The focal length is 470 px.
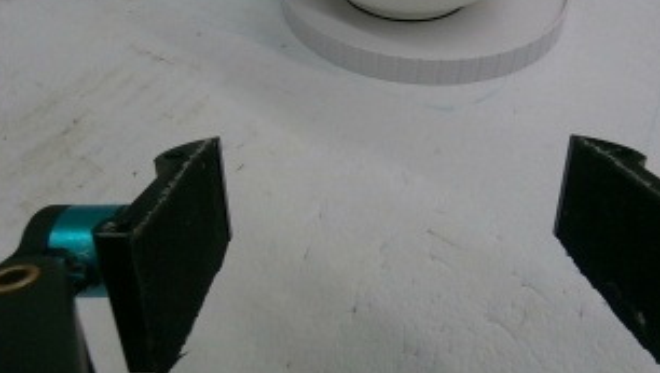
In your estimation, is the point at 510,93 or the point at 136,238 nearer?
the point at 136,238

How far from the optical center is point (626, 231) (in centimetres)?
8.5

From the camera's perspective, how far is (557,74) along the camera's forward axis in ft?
0.764

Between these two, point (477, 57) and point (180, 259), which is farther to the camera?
point (477, 57)

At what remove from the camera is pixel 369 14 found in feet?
0.818

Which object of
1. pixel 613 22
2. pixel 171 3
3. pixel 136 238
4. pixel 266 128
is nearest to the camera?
pixel 136 238

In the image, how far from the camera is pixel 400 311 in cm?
15.5

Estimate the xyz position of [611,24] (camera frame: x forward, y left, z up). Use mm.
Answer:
(260, -162, 93)

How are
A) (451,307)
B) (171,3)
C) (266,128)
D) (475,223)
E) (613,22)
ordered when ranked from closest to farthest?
(451,307)
(475,223)
(266,128)
(613,22)
(171,3)

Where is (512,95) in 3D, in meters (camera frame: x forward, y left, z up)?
(0.224, -0.089, 0.044)

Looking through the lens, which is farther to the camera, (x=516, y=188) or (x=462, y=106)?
(x=462, y=106)

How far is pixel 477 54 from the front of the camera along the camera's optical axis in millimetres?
225

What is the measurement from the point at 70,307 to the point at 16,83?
0.229m

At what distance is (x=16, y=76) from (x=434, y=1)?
0.212 metres

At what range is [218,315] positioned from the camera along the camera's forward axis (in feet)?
0.517

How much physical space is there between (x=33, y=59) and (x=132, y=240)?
9.22 inches

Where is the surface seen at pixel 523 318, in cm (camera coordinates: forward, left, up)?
(15.2, -6.4, -4.4)

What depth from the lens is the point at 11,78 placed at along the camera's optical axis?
0.245m

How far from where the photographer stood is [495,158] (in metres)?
0.198

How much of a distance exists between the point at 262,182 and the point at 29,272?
0.417ft

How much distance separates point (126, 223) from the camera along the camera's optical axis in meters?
0.076

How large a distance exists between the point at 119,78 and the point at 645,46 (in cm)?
27.9

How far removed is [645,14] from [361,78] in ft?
0.591
